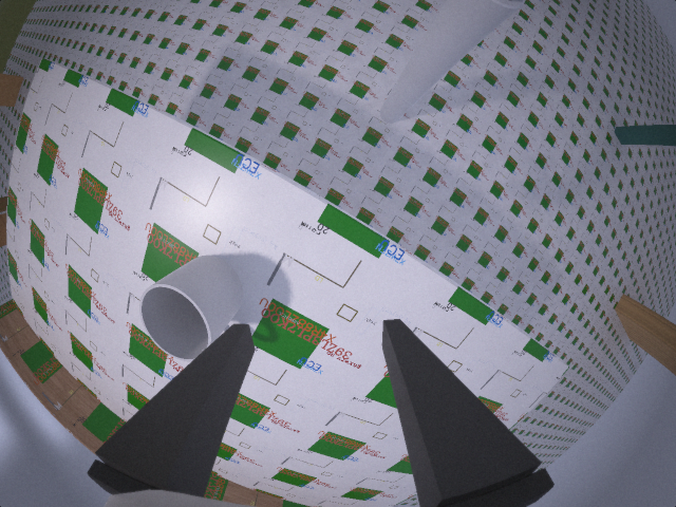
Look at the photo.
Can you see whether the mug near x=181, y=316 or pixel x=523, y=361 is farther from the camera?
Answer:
Pixel x=523, y=361 is more distant.
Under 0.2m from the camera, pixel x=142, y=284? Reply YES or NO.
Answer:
NO
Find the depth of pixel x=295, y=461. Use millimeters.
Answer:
About 407mm.
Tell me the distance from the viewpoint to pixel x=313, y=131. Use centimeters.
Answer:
Estimated at 101.5cm.
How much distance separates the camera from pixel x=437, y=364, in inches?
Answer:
Around 2.7in.
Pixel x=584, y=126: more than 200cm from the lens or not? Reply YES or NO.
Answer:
NO
